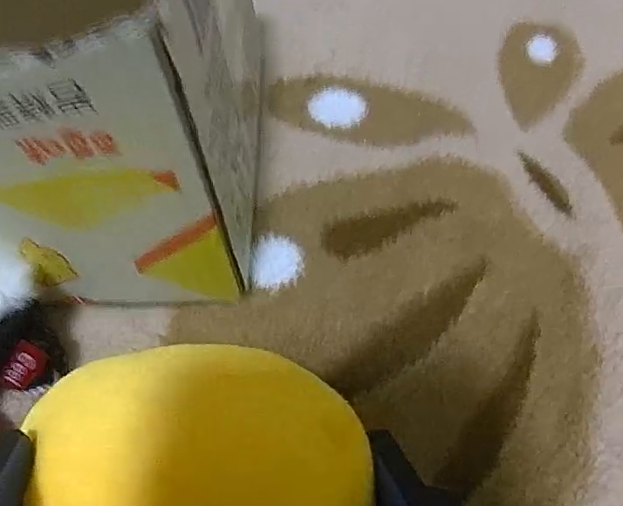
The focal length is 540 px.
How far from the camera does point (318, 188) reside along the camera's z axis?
20.8 centimetres

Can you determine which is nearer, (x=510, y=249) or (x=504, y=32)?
(x=510, y=249)

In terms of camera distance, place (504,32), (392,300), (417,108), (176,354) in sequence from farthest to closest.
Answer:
(504,32)
(417,108)
(392,300)
(176,354)

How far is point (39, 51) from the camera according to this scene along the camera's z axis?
0.09 metres

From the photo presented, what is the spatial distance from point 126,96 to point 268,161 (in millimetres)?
115

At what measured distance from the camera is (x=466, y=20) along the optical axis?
0.28 meters

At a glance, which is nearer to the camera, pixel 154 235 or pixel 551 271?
pixel 154 235

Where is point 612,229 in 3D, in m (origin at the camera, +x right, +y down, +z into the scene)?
(0.118, -0.011, 0.186)

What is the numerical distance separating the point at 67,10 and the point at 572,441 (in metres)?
0.27

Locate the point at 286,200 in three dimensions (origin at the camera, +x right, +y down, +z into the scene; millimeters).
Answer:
(-9, -20, 206)

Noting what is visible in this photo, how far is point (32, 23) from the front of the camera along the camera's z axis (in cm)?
22.6

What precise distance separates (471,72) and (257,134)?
4.39 inches

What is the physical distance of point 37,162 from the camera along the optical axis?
0.390ft

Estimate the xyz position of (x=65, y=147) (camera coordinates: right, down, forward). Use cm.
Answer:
(-5.7, -2.6, 11.5)

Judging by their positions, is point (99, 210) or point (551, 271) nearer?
point (99, 210)

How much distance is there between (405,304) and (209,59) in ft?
0.32

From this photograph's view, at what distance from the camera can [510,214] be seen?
0.20 meters

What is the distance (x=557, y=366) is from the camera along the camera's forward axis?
160 mm

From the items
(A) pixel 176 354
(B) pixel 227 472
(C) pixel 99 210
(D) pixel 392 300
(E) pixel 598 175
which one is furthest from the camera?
(E) pixel 598 175

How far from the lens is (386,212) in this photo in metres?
0.20

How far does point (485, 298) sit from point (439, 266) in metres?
0.02

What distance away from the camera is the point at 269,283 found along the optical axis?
0.18 m

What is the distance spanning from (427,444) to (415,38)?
20.6 cm
